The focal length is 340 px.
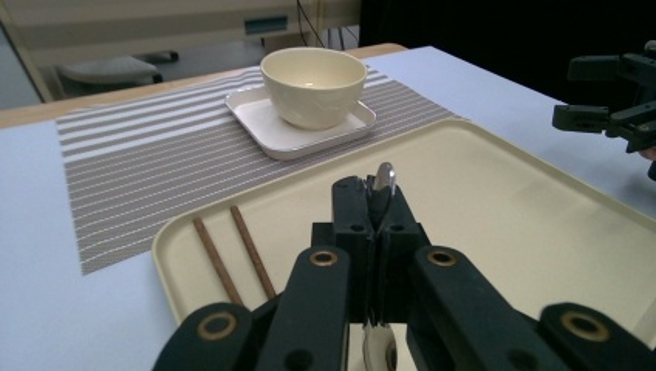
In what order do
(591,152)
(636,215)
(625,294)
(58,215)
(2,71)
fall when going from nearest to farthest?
(625,294), (58,215), (636,215), (591,152), (2,71)

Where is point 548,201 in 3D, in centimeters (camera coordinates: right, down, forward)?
(21.5, 1.6, 32.6)

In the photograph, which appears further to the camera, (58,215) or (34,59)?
(34,59)

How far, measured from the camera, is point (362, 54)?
672 millimetres

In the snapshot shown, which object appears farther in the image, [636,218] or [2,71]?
[2,71]

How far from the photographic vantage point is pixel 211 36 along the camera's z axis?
142.0 centimetres

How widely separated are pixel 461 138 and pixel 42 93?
145.8cm

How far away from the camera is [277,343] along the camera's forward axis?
0.164 ft

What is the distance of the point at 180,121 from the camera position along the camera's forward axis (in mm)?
400

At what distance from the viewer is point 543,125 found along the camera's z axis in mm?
453

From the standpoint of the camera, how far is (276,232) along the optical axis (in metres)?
0.28

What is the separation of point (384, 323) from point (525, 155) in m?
0.36

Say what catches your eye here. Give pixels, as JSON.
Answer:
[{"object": "metal spoon", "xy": [382, 186]}]

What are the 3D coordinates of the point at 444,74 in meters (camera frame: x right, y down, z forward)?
(0.198, -0.189, 0.572)

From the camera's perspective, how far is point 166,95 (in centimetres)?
45.1

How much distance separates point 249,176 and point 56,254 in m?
0.16

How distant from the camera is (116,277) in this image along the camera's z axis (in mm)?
236

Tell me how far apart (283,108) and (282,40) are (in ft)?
4.68
